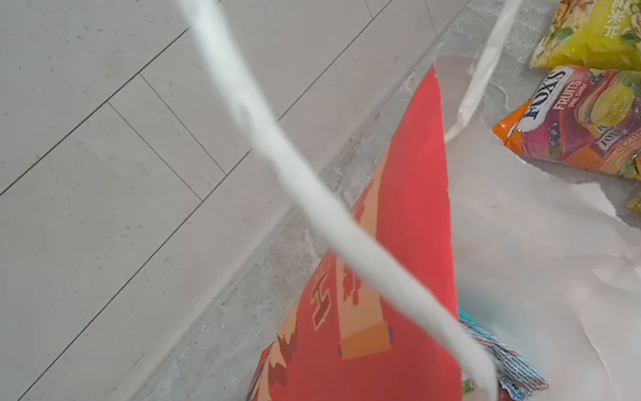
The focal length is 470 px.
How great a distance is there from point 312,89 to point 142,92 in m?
0.190

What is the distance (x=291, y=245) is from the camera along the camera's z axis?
551 mm

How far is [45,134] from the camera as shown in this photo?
1.612ft

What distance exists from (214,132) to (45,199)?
0.161 meters

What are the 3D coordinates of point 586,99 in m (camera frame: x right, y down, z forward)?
(0.284, -0.104, 0.472)

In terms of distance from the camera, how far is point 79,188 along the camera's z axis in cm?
51.2

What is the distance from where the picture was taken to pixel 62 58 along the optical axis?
1.598 ft

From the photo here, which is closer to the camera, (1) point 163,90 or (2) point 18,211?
(2) point 18,211

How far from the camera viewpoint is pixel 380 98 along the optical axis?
27.34 inches

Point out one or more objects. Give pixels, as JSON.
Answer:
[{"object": "light blue packet", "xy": [500, 365]}]

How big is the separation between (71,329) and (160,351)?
0.265 feet

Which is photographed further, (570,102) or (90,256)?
(90,256)

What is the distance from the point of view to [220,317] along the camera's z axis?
0.533 meters

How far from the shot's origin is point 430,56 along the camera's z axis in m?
0.686

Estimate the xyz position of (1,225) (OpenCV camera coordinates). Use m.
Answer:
(-0.259, 0.025, 0.487)

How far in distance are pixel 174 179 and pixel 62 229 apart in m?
0.107

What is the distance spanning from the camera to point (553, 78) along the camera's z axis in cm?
51.7
